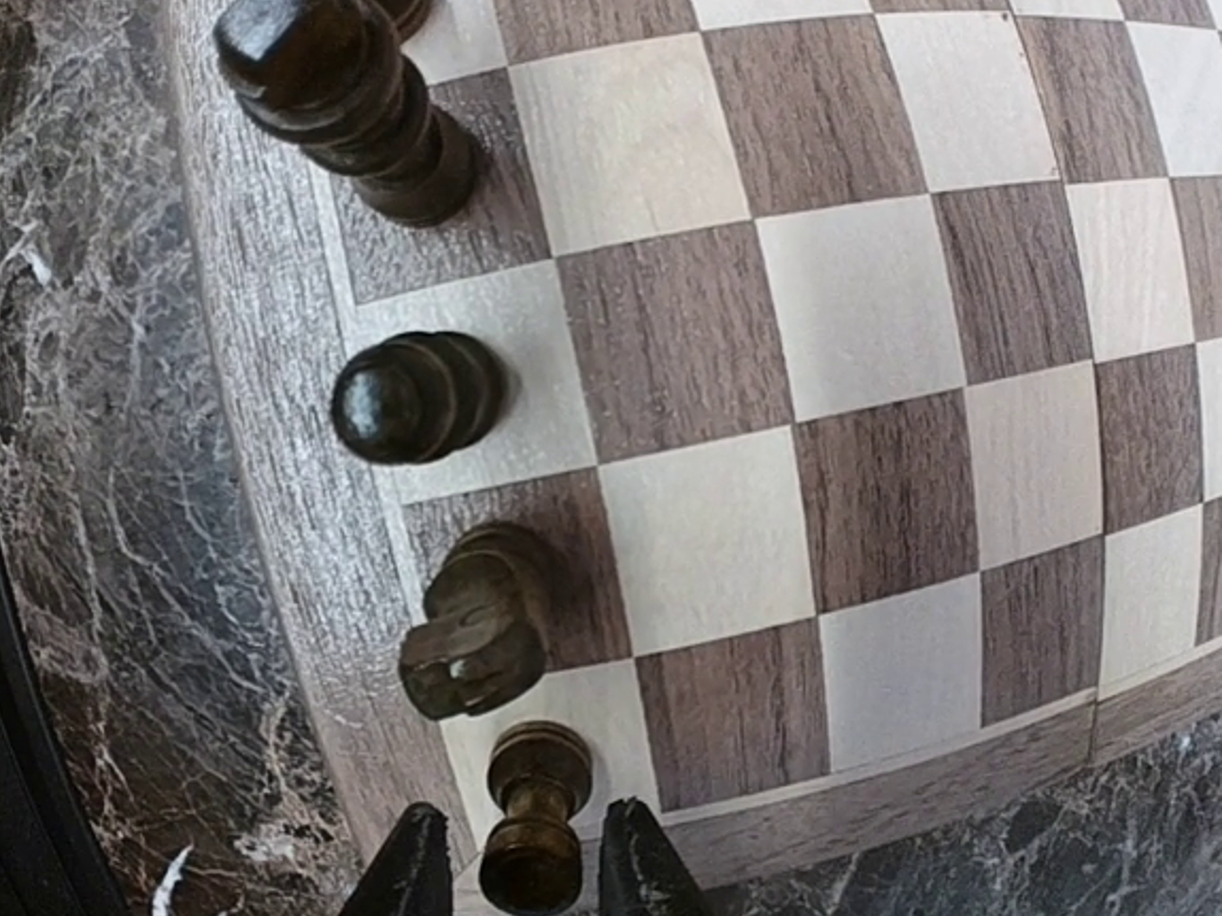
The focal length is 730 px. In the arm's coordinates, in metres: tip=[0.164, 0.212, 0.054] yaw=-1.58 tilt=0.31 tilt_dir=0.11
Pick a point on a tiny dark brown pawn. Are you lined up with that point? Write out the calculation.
Tiny dark brown pawn: pixel (538, 776)
Where the gripper would land: (525, 835)
Gap right in the image ≈ 0.002 m
Gap up in the image ≈ 0.006 m
Image right, in the arm's axes = (cos(yaw), sin(yaw)) = (cos(-1.58), sin(-1.58)) = (-0.009, -1.000)
Image up, in the arm's axes = (-sin(yaw), cos(yaw)) = (1.000, -0.009)
Move = gap right × image right + gap up × image up = 0.002 × (-0.009, -1.000) + 0.006 × (1.000, -0.009) = (0.006, -0.002) m
New position = tip + move = (0.164, 0.212) + (0.006, -0.002) = (0.170, 0.210) m
Length of the move = √(0.006² + (-0.002)²) = 0.006 m
Lined up (within 0.02 m)? 0.006 < 0.02, so yes
